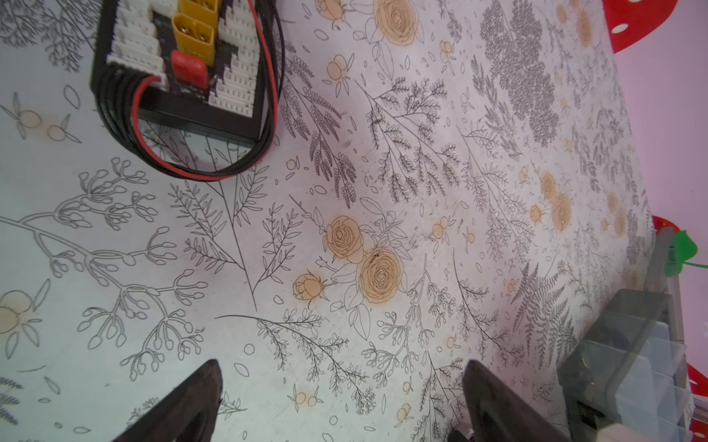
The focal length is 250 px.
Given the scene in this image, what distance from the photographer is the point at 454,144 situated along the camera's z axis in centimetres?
21.9

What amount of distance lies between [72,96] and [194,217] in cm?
6.9

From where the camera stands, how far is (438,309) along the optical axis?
0.703 ft

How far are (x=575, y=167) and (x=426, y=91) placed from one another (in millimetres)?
250

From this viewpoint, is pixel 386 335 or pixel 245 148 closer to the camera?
pixel 245 148

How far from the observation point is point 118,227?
0.12 m

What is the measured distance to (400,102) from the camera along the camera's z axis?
0.629ft

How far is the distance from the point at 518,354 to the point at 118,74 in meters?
0.37

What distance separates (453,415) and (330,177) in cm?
22.6

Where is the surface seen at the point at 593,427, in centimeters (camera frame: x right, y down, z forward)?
(28.6, 20.9, 28.4)

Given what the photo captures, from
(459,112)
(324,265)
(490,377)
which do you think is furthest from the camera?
(459,112)

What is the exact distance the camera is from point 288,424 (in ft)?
0.52

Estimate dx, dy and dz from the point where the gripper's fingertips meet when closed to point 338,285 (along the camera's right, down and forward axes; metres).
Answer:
(-0.003, -0.016, 0.078)

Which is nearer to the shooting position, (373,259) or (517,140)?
(373,259)

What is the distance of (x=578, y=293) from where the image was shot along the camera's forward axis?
32.2 centimetres

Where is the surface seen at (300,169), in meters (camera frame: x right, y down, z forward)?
(-0.028, -0.037, 0.159)

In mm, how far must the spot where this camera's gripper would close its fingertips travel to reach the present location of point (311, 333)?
75

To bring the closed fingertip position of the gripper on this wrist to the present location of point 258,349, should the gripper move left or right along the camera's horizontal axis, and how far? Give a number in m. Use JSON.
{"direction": "left", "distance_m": 0.051}

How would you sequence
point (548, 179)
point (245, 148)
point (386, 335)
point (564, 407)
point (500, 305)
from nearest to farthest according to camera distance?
point (245, 148) → point (386, 335) → point (500, 305) → point (548, 179) → point (564, 407)

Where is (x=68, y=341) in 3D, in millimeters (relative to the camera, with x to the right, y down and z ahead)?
(-127, 47, 114)

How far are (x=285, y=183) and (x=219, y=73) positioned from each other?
0.06 metres

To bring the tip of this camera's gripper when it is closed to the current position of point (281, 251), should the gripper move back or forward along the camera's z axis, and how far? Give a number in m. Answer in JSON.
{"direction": "forward", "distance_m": 0.061}

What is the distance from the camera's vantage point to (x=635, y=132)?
15.36 inches

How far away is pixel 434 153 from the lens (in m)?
0.21

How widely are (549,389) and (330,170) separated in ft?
1.17

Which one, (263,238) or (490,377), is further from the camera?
(263,238)

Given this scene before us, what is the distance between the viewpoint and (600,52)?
0.33 m
